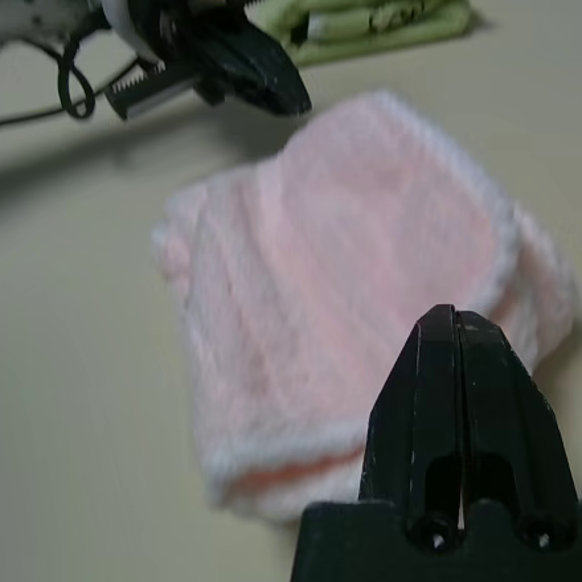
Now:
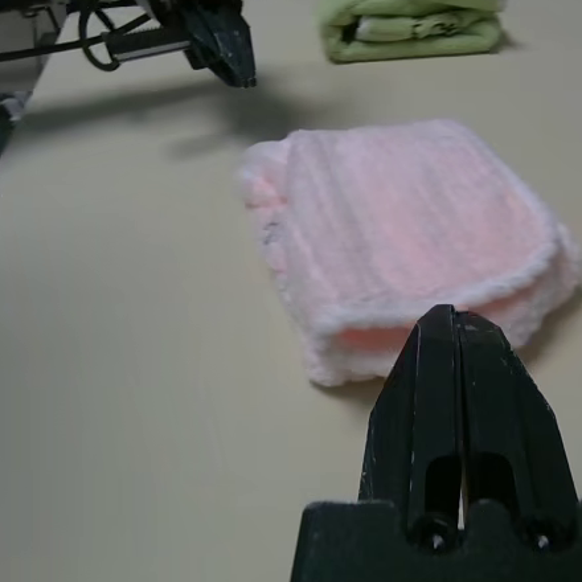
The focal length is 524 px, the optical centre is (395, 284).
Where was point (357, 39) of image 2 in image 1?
[309, 39]
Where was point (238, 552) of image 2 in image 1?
out of view
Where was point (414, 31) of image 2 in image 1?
[372, 23]
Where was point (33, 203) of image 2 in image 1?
out of view
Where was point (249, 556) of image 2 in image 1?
out of view
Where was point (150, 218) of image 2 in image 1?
[60, 295]
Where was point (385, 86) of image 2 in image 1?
[341, 93]
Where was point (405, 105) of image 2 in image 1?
hidden
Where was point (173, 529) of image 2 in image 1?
out of view
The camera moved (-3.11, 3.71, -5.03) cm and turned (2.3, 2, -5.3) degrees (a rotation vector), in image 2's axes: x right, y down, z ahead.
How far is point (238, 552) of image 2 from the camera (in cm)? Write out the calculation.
In image 1: out of view, so can't triangulate
Estimated depth ≈ 16.5 cm
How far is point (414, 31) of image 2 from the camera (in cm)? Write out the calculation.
In image 1: (372, 23)
Lens distortion: small
Corrected for the turn = (372, 23) rotated by (-2.3, -2, 5.3) degrees = (377, 47)
Parallax in x = 377 − 414 = -37 px
Pixels from centre = 377 − 395 = -18 px
Depth = (focal length × move right − pixels from centre × move ahead) ÷ parallax = (524 × (-3.11) − (-18) × (-5.03)) ÷ (-37) = (-1629.64 − 90.54) ÷ (-37) = -1720.18 ÷ (-37) = 46.5 cm
